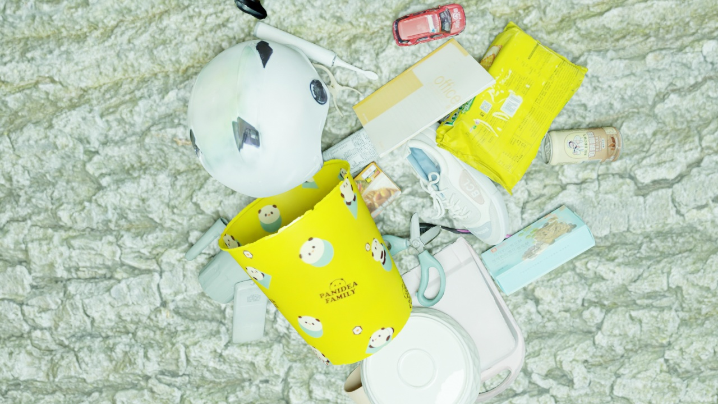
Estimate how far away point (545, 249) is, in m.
0.856
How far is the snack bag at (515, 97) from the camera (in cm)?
81.9
